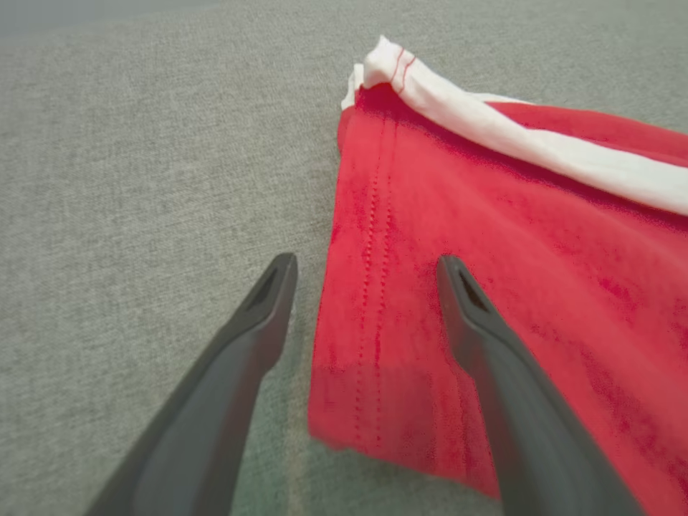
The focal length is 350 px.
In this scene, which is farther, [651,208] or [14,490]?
[651,208]

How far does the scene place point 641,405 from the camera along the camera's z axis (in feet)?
0.309

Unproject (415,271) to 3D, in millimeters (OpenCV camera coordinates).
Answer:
(23, 4, 115)

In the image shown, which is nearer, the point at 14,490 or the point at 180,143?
the point at 14,490

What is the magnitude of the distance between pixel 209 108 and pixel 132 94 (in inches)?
1.40

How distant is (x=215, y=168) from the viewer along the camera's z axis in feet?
0.450

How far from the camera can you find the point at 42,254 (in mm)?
119

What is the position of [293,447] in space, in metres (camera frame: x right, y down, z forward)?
(-0.014, 0.054, 0.100)

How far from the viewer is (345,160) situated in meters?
0.130

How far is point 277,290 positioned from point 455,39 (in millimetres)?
183

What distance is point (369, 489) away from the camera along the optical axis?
0.097 meters

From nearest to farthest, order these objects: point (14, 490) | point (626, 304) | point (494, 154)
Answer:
point (14, 490), point (626, 304), point (494, 154)

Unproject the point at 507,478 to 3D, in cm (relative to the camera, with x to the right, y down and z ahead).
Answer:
(2.9, 4.0, 6.2)

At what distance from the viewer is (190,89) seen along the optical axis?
0.156 meters

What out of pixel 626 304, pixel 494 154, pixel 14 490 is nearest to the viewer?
pixel 14 490

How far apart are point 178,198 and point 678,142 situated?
21.8 centimetres

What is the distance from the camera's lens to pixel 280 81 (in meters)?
0.162

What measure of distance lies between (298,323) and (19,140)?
0.138 metres

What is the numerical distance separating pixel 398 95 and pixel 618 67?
152 millimetres

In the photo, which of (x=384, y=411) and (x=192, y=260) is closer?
(x=384, y=411)

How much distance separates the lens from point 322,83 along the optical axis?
163mm

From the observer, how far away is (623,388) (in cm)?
9.6

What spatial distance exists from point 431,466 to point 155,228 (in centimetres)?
11.7
